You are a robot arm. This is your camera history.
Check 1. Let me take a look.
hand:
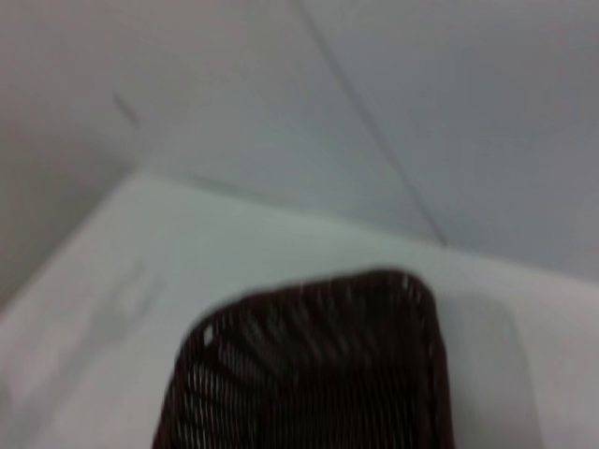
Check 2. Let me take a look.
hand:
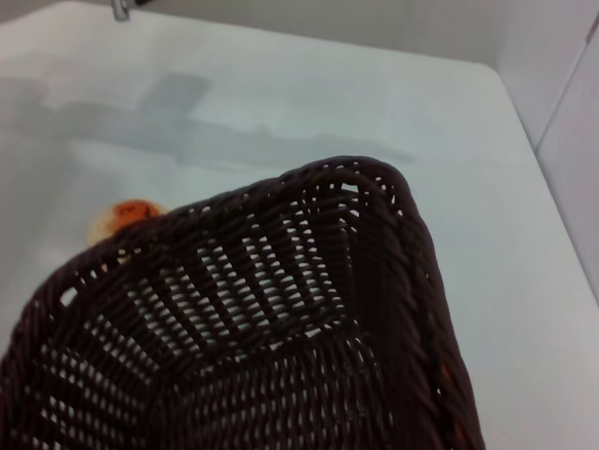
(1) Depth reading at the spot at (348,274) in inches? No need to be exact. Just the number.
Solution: 16
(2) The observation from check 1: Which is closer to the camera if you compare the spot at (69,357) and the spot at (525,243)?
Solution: spot at (525,243)
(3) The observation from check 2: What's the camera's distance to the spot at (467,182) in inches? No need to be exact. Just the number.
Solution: 24
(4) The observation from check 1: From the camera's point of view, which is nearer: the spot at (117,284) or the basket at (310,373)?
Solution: basket at (310,373)
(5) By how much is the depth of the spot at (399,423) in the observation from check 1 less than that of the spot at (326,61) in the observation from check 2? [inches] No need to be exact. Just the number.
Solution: 12
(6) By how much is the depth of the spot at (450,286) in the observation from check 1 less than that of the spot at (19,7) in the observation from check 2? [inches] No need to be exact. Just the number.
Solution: 9
